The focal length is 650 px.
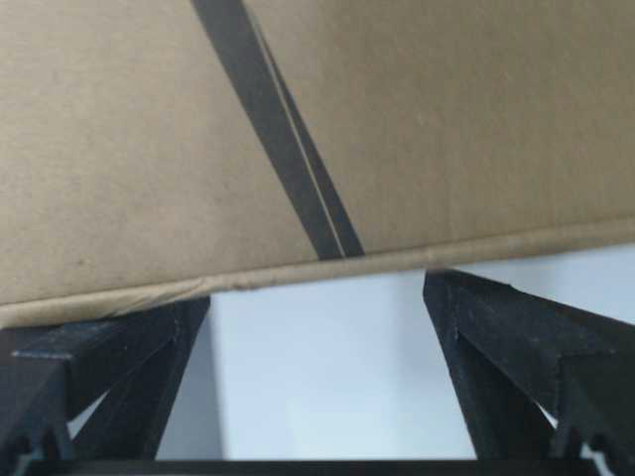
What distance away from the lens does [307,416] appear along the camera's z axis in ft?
0.903

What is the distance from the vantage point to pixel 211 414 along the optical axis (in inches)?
10.74

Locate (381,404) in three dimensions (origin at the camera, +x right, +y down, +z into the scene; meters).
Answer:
(0.029, 0.067, 0.277)

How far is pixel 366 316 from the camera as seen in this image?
273 millimetres

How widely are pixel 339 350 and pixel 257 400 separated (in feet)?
0.133

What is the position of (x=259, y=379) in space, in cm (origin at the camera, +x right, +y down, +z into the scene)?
(-2.3, 5.6, 27.2)

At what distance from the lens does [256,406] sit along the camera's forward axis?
0.895 feet

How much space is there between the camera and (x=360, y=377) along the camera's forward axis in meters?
0.275

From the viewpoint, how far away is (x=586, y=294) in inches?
10.87

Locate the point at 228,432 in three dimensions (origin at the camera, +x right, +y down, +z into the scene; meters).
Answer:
(-0.036, 0.079, 0.274)

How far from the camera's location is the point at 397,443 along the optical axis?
0.281 m

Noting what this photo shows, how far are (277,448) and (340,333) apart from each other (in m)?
0.057

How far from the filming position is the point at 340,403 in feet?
0.903

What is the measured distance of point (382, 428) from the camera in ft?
0.915
